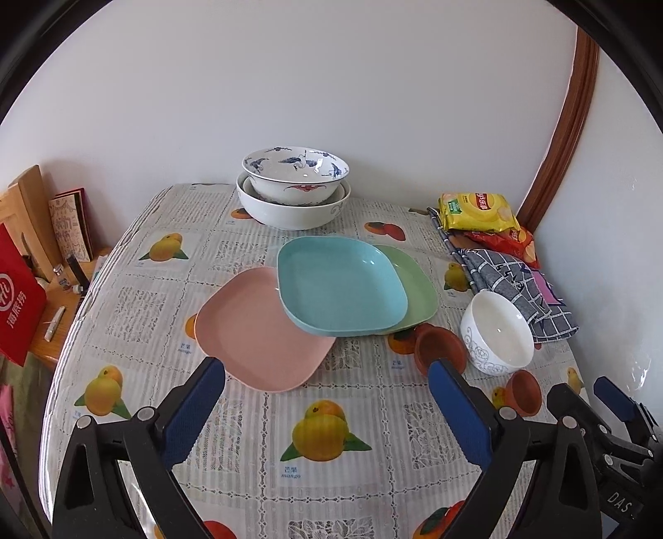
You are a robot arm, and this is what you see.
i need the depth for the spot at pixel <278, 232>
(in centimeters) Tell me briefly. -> Around 41.1 cm.
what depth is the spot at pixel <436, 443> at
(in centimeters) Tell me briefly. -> About 22.2 cm.
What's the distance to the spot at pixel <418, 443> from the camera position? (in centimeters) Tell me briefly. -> Maybe 22.2 cm.
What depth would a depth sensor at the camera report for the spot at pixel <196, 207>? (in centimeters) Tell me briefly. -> The depth is 42.8 cm.
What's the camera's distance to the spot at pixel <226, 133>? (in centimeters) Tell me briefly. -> It's roughly 42.5 cm from the lens.
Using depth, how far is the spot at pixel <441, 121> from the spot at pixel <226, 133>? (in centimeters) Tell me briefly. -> They're about 46.2 cm apart.
